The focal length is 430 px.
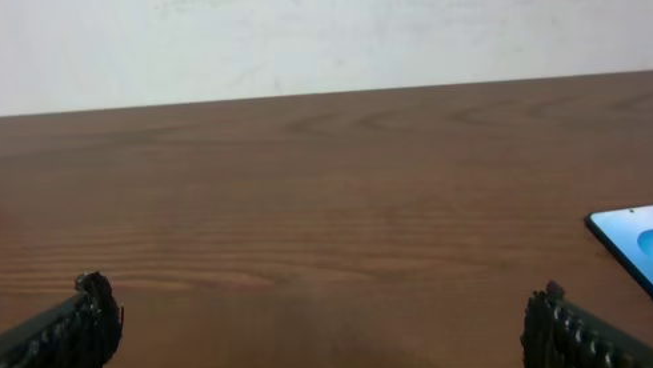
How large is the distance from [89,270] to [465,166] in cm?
35.3

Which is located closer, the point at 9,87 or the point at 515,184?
the point at 515,184

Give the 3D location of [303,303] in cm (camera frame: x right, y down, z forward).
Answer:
(-1.6, 8.3, 30.6)

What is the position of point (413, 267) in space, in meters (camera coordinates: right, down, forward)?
(0.065, 0.062, 0.328)

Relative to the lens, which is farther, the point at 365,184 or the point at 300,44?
the point at 300,44

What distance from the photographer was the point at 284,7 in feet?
1.766

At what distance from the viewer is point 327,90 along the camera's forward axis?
0.601m

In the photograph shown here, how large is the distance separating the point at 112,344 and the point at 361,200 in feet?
1.021

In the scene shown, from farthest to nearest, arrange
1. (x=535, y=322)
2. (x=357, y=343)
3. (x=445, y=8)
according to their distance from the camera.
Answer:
(x=445, y=8) > (x=357, y=343) > (x=535, y=322)

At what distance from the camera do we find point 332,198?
0.405 meters

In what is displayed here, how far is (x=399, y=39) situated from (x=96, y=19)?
0.392 meters

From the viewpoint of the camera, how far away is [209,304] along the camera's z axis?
309mm

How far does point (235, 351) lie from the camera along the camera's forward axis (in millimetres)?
277

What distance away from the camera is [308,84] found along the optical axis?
59.6 centimetres

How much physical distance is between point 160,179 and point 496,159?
34.7 centimetres

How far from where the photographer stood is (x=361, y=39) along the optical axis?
0.565 meters

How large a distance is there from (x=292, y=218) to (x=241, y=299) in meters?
0.095

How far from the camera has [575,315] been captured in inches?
3.23

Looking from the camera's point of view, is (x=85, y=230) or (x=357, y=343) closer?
(x=357, y=343)

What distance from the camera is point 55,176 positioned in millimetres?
467

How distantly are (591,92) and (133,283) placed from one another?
0.573 m

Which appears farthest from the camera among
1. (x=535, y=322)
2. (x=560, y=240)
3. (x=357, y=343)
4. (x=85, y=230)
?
(x=85, y=230)

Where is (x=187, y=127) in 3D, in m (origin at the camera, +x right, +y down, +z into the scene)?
(-0.178, -0.072, 0.547)
